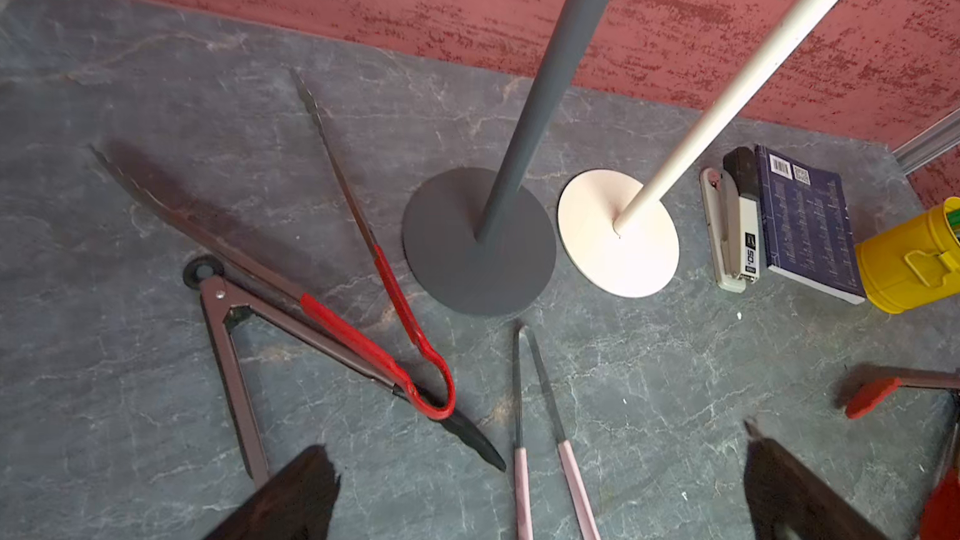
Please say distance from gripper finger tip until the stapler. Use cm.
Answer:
roughly 44.6 centimetres
